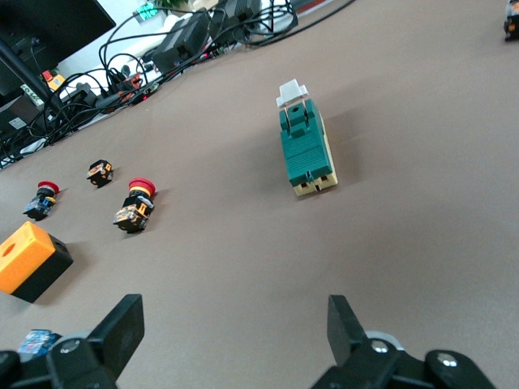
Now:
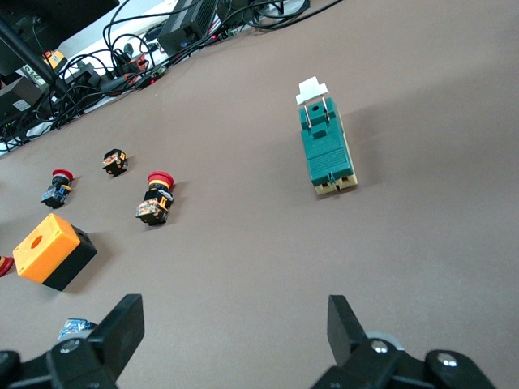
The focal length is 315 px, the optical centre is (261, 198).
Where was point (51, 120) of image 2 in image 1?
[45, 137]
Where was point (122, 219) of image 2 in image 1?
[102, 228]
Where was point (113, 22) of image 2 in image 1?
[109, 41]
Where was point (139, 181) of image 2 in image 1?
[122, 191]
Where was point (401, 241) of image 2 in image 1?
[380, 238]
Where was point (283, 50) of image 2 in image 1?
[270, 63]
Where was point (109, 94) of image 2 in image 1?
[102, 111]
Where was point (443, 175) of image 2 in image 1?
[424, 171]
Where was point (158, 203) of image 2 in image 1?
[137, 210]
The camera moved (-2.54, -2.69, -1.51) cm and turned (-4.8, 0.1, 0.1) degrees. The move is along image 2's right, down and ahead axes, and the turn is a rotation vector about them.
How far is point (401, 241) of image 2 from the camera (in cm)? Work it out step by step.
In image 1: (380, 238)
Lens distortion: small
With the camera's turn undone = (380, 238) rotated by (4.8, -0.1, -0.1) degrees = (379, 211)
Parallax in y = 211 − 241 = -30 px
Pixels from centre = 211 − 198 = 13 px
Depth = (focal length × move down − pixels from centre × move ahead) / parallax = (315 × (-2.69) − 13 × (-1.51)) / (-30) = (-847.35 − (-19.63)) / (-30) = -827.72 / (-30) = 27.6 cm
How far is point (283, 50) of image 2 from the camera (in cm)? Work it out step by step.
In image 1: (270, 63)
Lens distortion: small
With the camera's turn undone = (270, 63) rotated by (4.8, -0.1, -0.1) degrees = (270, 31)
Parallax in y = 31 − 50 = -19 px
Pixels from centre = 31 − 198 = -167 px
Depth = (focal length × move down − pixels from centre × move ahead) / parallax = (315 × (-2.69) − (-167) × (-1.51)) / (-19) = (-847.35 − 252.17) / (-19) = -1099.52 / (-19) = 57.9 cm
